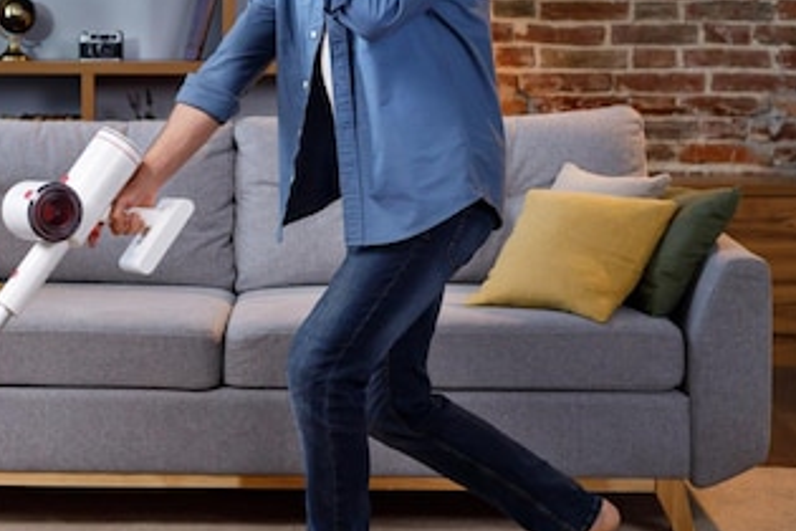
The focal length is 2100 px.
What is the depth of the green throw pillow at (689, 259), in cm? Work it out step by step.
Edge pixels: (709, 189), (657, 317)
Actual span ≈ 27.7 cm
Apparent span = √((709 - 657)² + (317 - 189)²) = 138 px
Distance from the camera = focal length · actual span / apparent span = 2100 · 27.7 / 138 = 421.5 cm
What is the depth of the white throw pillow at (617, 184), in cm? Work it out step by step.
Edge pixels: (555, 176), (669, 186)
Actual span ≈ 24.6 cm
Apparent span = √((669 - 555)² + (186 - 176)²) = 114 px
Distance from the camera = focal length · actual span / apparent span = 2100 · 24.6 / 114 = 453.2 cm
